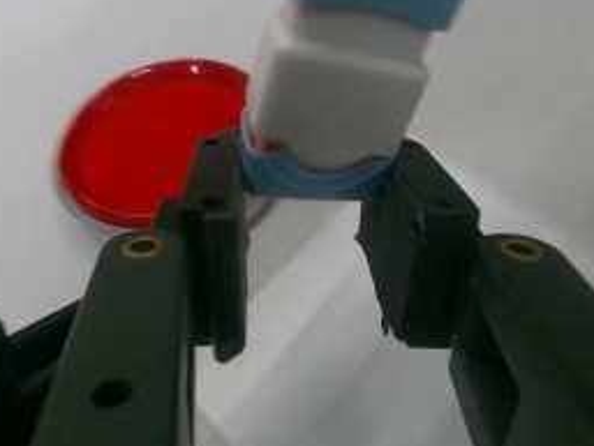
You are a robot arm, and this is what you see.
1. Let me know the depth of the red disc @ (x=144, y=142). Give it in inches.
The red disc @ (x=144, y=142) is at a depth of 6.7 inches.
2. From the camera, how far is the surface at (x=192, y=132) (inches)?
The camera sees the surface at (x=192, y=132) at a depth of 6.7 inches.
3. Is the camera closer to the surface at (x=493, y=357) than to the surface at (x=320, y=290)? Answer yes or no.
yes
4. Not the pixel distance, the real one: how far is the red disc @ (x=144, y=142) from the surface at (x=525, y=26) (inches)?
The red disc @ (x=144, y=142) and the surface at (x=525, y=26) sit about 6.2 inches from each other.
5. Could you estimate how far the surface at (x=502, y=151) is from the camera (inches)?
From the lens, the surface at (x=502, y=151) is about 6.7 inches away.
6. Camera-to-surface at (x=213, y=290) range (inches)?
From the viewpoint of this photo, the surface at (x=213, y=290) is 3.1 inches away.
7. What depth does the camera see the surface at (x=525, y=26) at (inches)?
The surface at (x=525, y=26) sits 8.1 inches from the camera.
